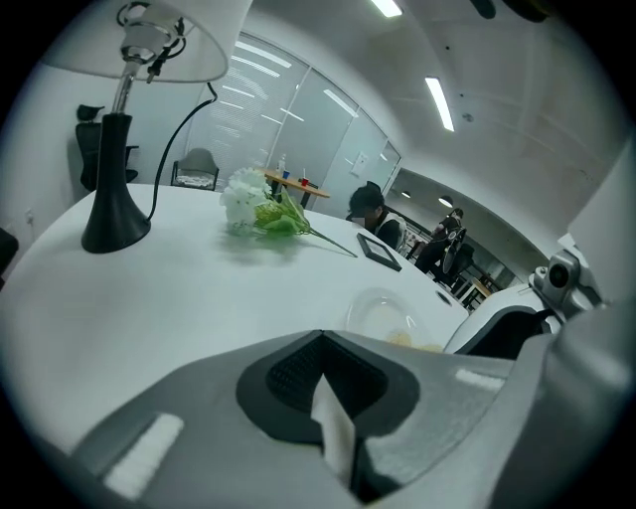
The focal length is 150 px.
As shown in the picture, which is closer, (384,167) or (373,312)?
(373,312)

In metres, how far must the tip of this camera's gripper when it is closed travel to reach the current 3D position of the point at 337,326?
0.044

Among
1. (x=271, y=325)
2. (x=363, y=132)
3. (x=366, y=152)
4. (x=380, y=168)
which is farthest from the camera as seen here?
(x=380, y=168)

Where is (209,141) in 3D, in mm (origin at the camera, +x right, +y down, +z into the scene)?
(-1300, -1345, 1256)

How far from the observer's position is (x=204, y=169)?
1.296 meters

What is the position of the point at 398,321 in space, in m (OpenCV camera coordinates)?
(0.116, 0.096, 0.196)

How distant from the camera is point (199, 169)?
1.262 m

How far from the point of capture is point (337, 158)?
2.343m

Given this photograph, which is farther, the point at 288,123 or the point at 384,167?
the point at 384,167

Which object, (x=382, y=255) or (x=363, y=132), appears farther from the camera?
(x=363, y=132)

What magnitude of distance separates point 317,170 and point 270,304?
2623 mm

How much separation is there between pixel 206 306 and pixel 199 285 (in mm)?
25

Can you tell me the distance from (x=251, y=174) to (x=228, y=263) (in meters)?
0.132

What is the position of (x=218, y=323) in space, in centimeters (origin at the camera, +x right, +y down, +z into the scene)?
(-8.0, 5.3, 9.9)

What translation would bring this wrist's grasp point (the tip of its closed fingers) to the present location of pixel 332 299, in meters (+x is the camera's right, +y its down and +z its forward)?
(0.007, 0.000, 0.072)

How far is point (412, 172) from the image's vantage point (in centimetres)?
311.1

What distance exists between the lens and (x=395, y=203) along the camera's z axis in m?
4.069

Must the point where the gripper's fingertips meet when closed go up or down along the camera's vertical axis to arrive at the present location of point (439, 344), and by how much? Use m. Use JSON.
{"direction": "down", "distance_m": 0.092}

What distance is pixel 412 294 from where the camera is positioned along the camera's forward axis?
0.298 metres

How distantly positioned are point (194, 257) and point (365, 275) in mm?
264

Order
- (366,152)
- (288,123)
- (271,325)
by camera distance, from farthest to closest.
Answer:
(366,152)
(288,123)
(271,325)

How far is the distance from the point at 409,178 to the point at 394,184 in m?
0.495

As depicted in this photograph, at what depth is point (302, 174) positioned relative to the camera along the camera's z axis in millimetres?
2203

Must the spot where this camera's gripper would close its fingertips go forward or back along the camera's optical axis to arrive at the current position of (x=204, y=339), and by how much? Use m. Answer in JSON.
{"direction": "back", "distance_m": 0.026}

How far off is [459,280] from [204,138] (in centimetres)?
417.8

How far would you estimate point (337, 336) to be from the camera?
0.322 feet

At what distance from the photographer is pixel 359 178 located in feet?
9.455
